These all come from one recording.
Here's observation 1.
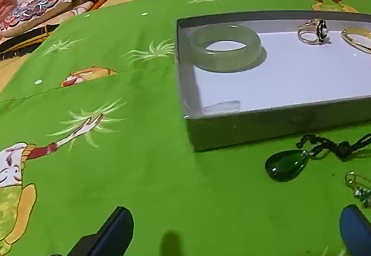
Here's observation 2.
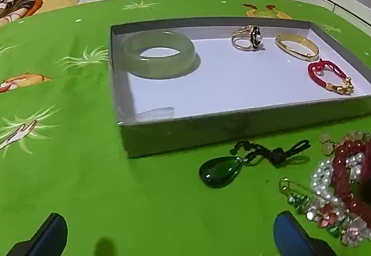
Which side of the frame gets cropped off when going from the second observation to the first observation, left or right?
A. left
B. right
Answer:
B
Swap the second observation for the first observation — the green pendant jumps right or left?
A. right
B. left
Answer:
A
